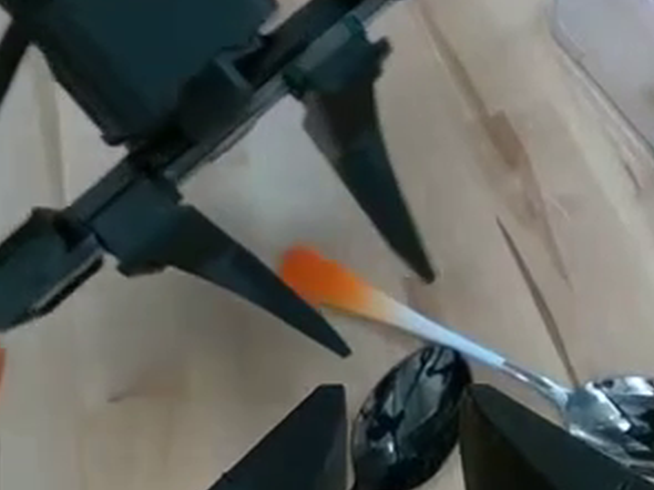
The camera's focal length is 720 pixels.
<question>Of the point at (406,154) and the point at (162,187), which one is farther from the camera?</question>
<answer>the point at (406,154)</answer>
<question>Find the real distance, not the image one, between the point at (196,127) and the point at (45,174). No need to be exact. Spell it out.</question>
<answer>one hundred sixty-six millimetres</answer>
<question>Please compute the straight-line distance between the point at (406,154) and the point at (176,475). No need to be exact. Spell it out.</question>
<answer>one hundred sixty millimetres</answer>
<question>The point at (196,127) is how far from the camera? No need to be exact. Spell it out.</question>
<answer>two hundred ten millimetres</answer>
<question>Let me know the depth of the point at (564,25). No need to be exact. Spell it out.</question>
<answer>three hundred thirty-four millimetres</answer>
